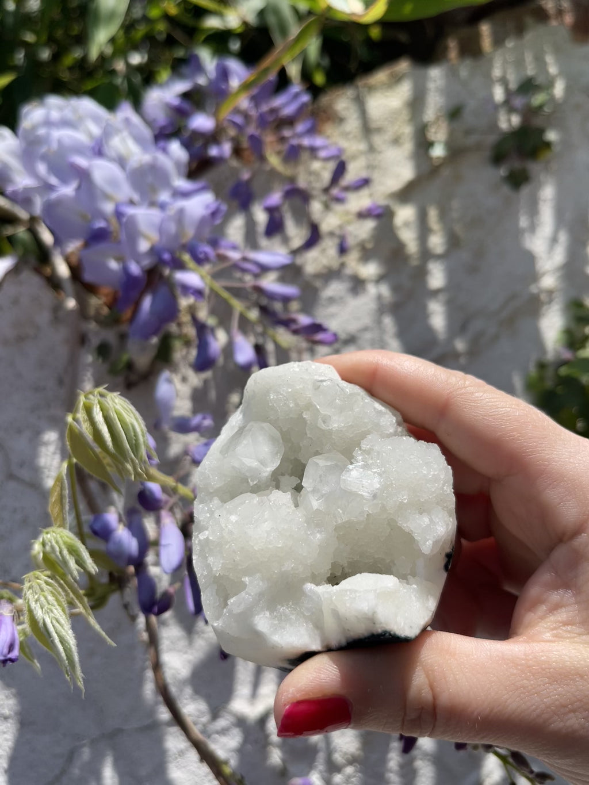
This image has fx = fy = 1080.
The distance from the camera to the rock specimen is 27.6cm.
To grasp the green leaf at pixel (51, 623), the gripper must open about 1.0cm.
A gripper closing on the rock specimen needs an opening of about 6.6cm.
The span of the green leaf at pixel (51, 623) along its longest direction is 3.1cm.
